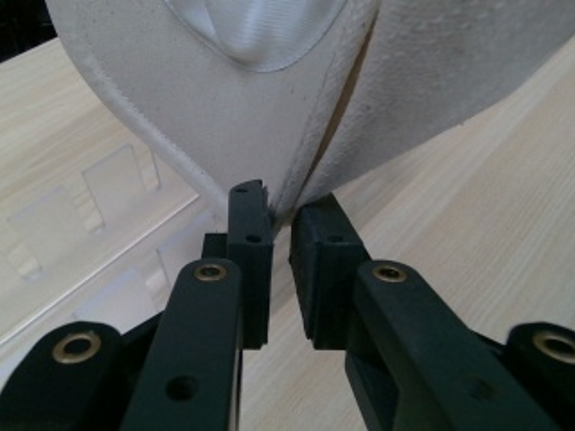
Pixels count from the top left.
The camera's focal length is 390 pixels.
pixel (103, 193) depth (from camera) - 199 mm
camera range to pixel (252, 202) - 103 mm
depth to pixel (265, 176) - 133 mm
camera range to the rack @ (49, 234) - 184 mm
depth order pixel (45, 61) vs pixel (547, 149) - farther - pixel (45, 61)
